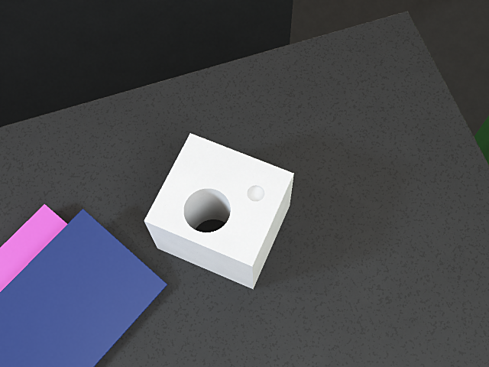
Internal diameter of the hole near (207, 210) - 1.5 inches
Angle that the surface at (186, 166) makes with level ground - 0°
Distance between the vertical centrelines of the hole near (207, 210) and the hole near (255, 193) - 1.7 inches
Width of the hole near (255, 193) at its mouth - 0.6 inches
